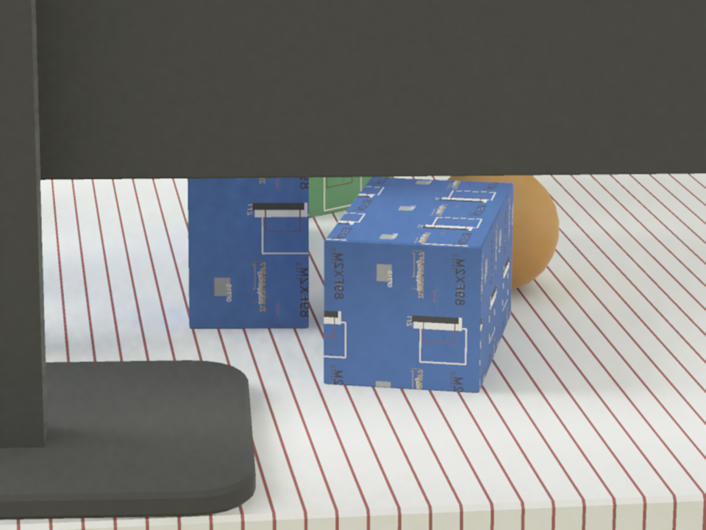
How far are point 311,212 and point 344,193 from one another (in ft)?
0.085

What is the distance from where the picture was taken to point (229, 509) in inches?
36.41

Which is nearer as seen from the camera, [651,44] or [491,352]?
[651,44]

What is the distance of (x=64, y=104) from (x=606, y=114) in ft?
0.702

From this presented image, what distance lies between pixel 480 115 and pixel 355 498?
15.9cm

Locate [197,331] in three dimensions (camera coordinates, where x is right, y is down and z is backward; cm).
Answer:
(-7.3, 3.1, -115.5)

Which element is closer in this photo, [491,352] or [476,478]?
[476,478]

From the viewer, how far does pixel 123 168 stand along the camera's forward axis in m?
0.965

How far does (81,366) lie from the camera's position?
1067mm

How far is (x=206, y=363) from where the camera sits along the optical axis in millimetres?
1073

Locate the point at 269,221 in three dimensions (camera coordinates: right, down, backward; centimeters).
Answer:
(-3.9, -2.0, -114.6)

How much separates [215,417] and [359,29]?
171 millimetres

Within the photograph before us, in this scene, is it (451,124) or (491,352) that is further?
(491,352)

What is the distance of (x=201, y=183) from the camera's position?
44.89 inches

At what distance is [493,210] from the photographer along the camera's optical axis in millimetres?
1113

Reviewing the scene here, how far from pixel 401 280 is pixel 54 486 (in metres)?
0.206

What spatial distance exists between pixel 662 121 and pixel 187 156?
0.621 ft

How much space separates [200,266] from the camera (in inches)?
45.29

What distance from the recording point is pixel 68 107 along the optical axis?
957 mm

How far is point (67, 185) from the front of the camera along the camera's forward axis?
4.738 ft

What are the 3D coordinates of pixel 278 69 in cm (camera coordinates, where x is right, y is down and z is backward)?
(-2.9, -7.6, -95.9)
